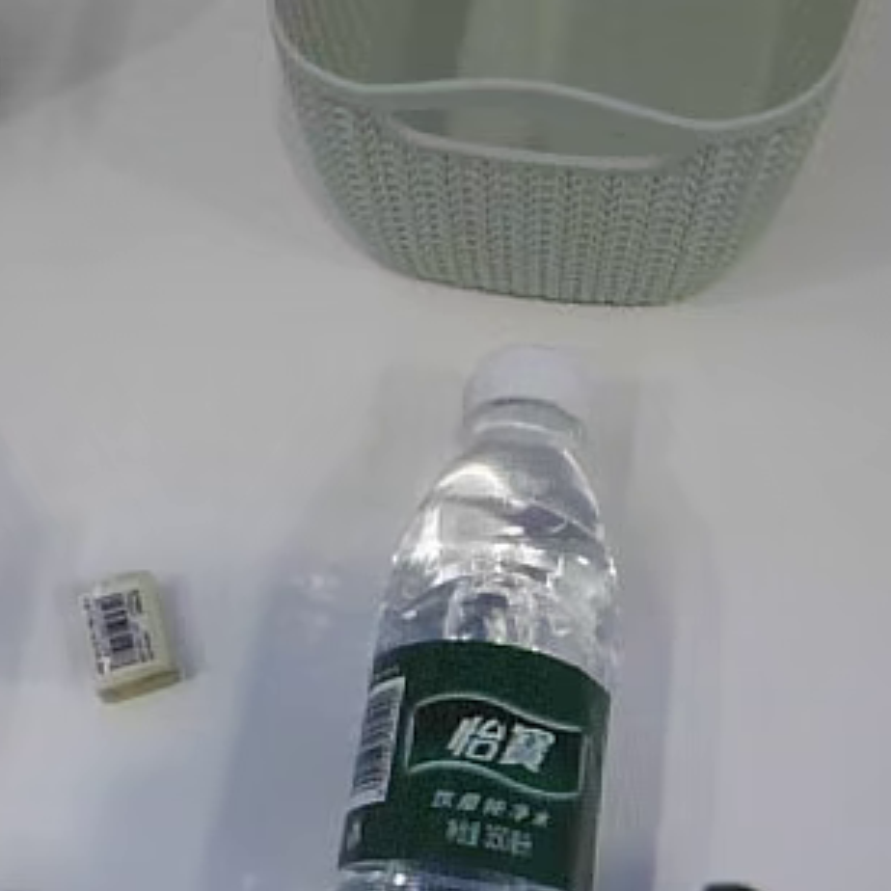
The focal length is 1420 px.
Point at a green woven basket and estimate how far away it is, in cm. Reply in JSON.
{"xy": [556, 154], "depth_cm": 35.6}
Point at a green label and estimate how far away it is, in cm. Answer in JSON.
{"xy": [484, 721], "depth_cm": 32.0}
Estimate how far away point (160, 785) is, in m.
0.382
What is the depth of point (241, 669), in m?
0.393
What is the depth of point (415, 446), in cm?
41.7
